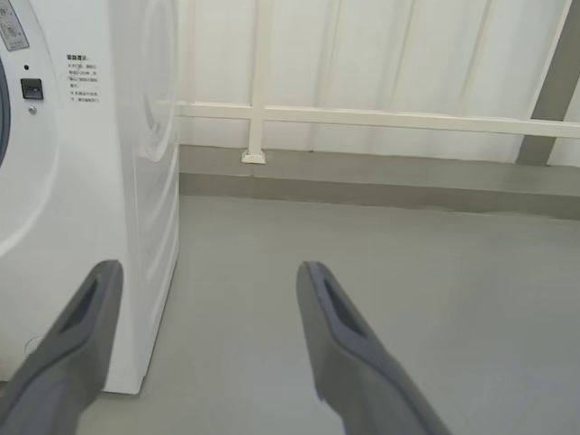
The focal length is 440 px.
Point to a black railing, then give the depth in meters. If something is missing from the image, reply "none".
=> none
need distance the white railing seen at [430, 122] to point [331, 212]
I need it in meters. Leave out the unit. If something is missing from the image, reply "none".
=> 0.37
